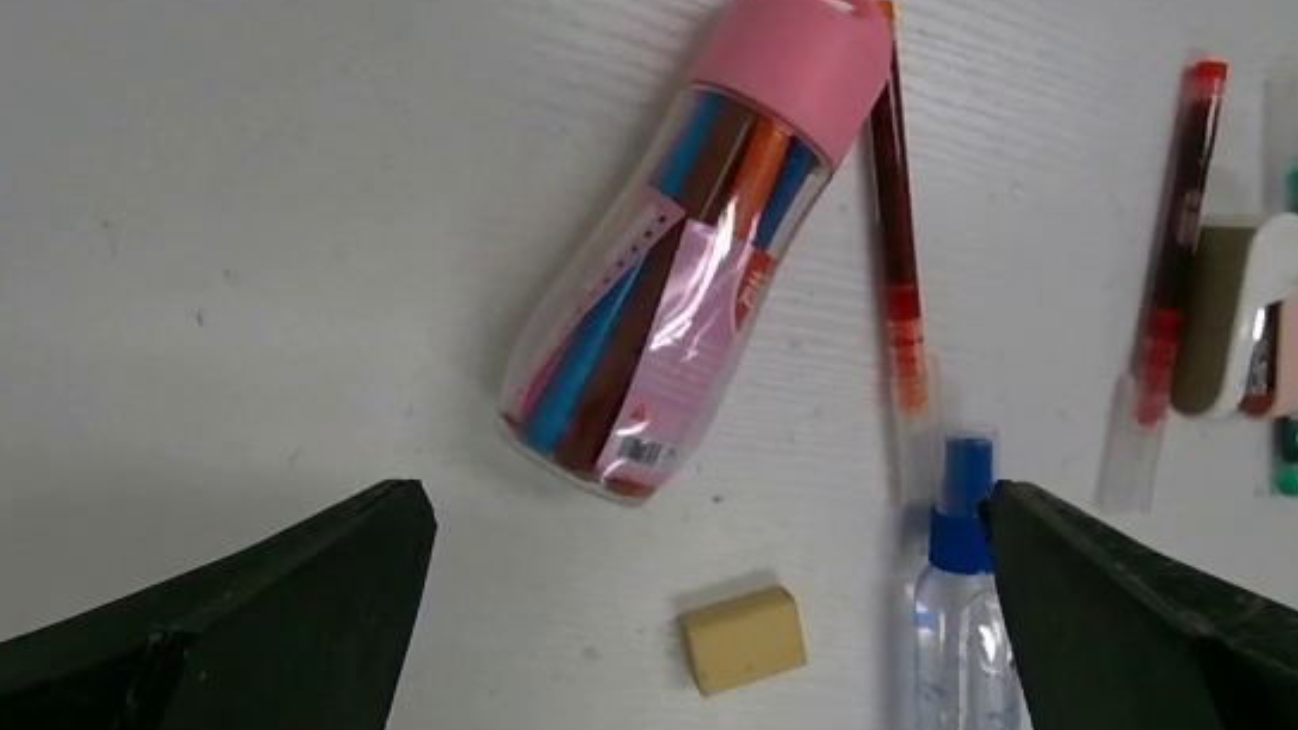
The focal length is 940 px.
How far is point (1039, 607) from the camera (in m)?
0.13
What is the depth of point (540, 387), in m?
0.21
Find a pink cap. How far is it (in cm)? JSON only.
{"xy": [798, 56], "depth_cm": 21.2}
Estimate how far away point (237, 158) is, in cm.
21.3
